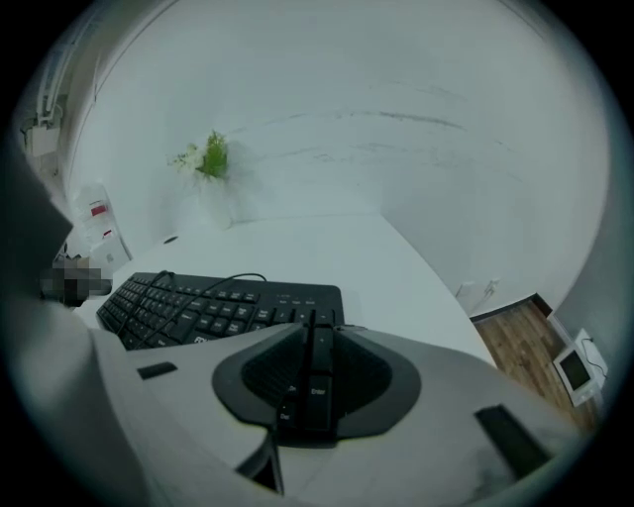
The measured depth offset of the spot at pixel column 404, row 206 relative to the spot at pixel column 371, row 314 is 28.8 centimetres.
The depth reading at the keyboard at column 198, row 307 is 13.0 centimetres.
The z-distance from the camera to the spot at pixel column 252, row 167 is 42.9 centimetres.
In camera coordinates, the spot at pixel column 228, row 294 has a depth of 14.6 centimetres.
